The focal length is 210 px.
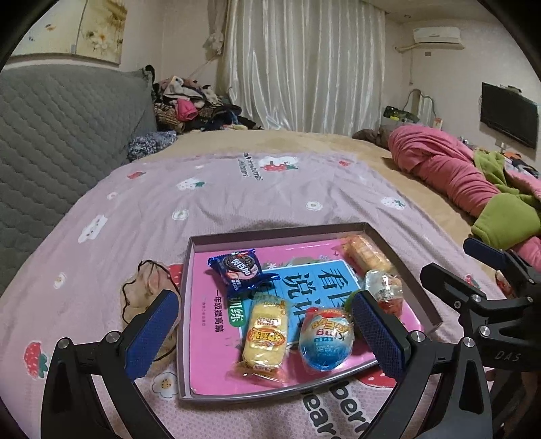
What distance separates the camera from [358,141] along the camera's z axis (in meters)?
1.298

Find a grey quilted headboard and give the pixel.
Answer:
(61, 135)

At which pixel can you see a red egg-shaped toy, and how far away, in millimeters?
(385, 290), 187 millimeters

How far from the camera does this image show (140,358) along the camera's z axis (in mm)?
62

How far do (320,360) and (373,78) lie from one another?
129.54 inches

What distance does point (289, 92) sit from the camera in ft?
6.619

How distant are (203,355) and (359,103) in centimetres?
312.3

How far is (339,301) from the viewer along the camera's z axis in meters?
0.249

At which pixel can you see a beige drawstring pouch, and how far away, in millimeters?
(145,290), 181 millimeters

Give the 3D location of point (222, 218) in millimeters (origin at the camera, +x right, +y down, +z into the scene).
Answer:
(-82, -24, 377)

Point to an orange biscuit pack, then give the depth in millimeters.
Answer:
(367, 255), 283 millimeters

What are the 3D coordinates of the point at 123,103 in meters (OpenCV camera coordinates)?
(-0.780, -0.696, 0.775)

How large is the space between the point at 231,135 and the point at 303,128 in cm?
150.8

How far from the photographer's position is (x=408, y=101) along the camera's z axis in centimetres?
222.1

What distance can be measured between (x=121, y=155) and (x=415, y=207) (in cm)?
120.1

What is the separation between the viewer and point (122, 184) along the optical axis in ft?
1.645

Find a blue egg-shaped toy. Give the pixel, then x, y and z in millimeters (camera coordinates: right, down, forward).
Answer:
(326,341), at (52, 96, 159)

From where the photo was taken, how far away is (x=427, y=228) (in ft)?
1.273

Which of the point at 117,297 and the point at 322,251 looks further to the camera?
the point at 322,251

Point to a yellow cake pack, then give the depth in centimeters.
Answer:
(265,339), 18.0 centimeters

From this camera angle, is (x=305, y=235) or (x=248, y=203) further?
(x=248, y=203)

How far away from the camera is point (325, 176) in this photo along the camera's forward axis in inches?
22.57
